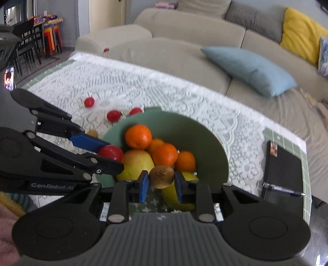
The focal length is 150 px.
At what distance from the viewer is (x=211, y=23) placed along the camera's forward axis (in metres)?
0.92

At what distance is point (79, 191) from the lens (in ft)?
0.27

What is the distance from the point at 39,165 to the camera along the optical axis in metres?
0.07

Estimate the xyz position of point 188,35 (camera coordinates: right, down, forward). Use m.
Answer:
(0.209, -0.822, 1.028)

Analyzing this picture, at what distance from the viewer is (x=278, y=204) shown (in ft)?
0.77

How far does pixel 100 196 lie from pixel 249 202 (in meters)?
0.09

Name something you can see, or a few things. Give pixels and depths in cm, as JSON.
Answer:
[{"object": "red tomato", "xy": [110, 153], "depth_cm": 16.7}, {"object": "brown kiwi", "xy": [161, 176], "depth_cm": 14.2}]

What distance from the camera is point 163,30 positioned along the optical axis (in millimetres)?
1089

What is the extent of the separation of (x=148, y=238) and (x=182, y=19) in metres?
1.40

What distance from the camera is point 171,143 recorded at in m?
0.31

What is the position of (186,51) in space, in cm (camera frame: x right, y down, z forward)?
(14.0, -49.7, 77.3)

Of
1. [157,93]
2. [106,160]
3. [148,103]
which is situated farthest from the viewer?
[157,93]

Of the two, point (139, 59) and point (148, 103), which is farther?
point (139, 59)

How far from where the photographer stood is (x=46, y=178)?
0.07 m

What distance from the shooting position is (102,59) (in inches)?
25.75

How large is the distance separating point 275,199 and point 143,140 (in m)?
0.30

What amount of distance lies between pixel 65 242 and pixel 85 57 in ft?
2.94

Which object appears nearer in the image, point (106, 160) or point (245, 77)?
point (106, 160)
